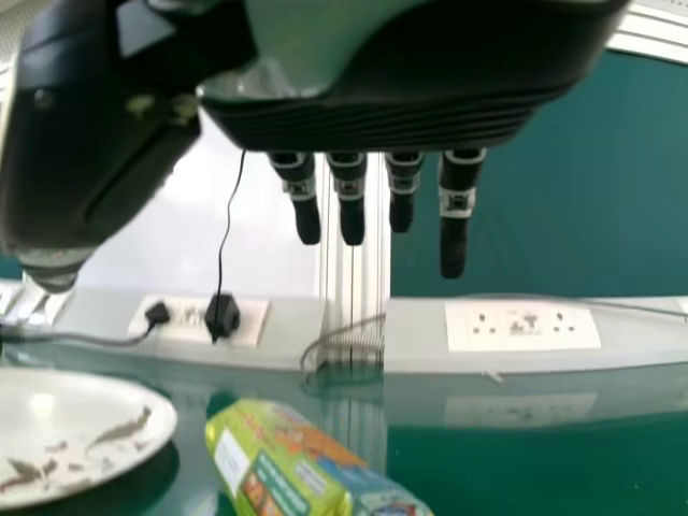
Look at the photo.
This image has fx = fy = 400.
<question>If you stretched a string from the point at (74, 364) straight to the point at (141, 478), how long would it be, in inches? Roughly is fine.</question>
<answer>13 inches</answer>
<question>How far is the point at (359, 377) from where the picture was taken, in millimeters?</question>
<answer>489 millimeters</answer>
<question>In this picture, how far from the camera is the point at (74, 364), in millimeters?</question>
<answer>429 millimeters</answer>
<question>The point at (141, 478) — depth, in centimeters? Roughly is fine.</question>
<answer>19 centimeters</answer>
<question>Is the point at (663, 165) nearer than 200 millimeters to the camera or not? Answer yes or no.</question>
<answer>no</answer>
